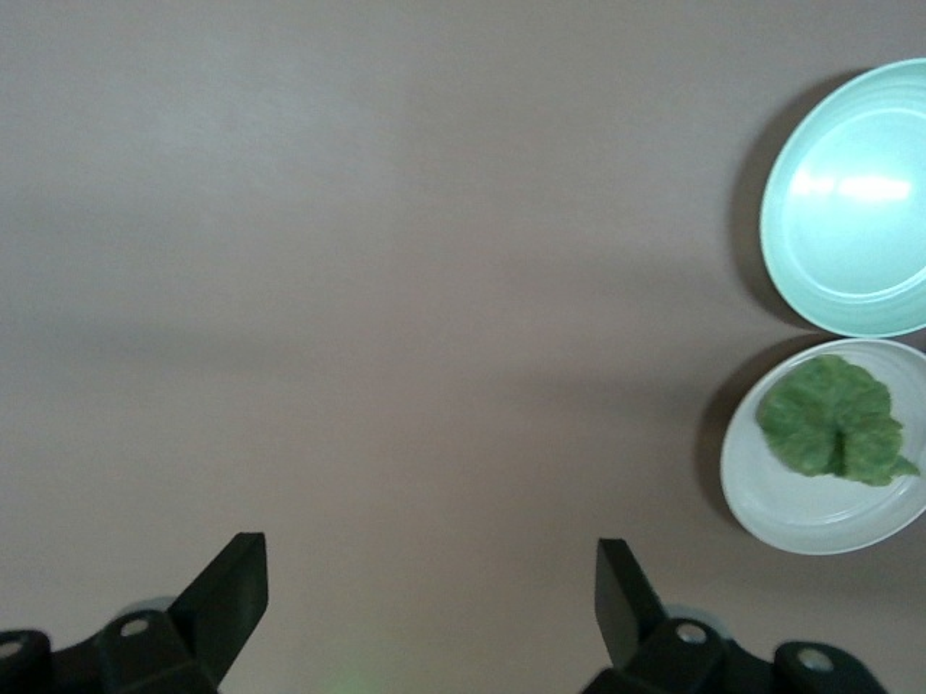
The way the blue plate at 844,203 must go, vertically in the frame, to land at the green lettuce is down.
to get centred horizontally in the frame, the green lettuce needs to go left.
